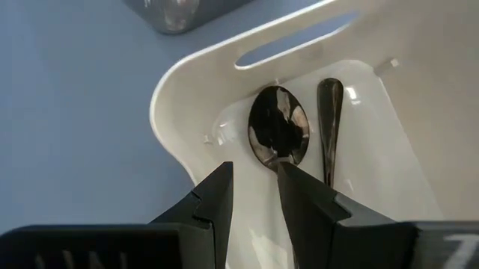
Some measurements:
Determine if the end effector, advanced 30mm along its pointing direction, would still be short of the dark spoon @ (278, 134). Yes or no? Yes.
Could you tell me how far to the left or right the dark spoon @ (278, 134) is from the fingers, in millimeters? Right by 15mm.
